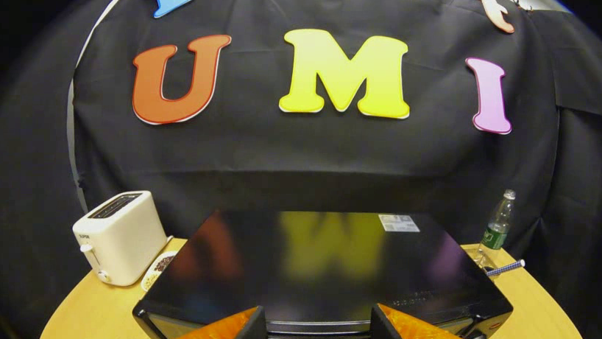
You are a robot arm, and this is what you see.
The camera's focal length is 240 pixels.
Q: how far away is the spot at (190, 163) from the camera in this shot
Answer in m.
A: ~0.529 m
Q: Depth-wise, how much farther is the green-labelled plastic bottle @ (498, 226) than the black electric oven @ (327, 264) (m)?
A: ~0.165 m
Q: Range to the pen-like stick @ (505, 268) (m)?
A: ~0.218 m
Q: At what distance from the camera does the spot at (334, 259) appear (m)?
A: ~0.182 m
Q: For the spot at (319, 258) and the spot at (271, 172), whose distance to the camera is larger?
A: The spot at (271, 172)
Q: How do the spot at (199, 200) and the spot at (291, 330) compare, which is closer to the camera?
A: The spot at (291, 330)
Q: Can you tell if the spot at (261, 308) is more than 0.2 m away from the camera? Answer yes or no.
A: No
